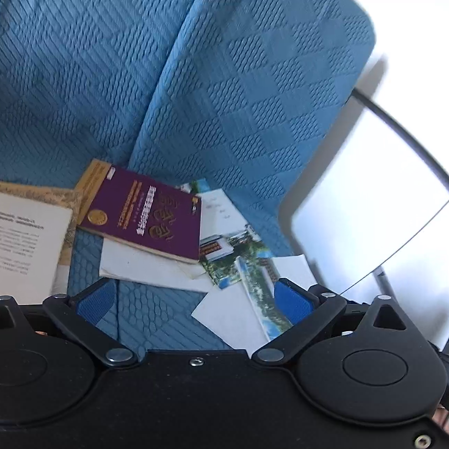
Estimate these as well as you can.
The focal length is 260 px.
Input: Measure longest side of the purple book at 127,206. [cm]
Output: I'd put the purple book at 127,206 at 21.0 centimeters.
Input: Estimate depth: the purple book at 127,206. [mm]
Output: Maybe 413 millimeters.
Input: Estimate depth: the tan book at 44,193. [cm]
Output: It's roughly 34.5 centimeters from the lens.
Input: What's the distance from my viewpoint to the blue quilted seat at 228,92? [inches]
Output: Estimated at 15.3 inches.
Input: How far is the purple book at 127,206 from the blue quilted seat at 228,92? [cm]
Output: About 25.3 centimeters.
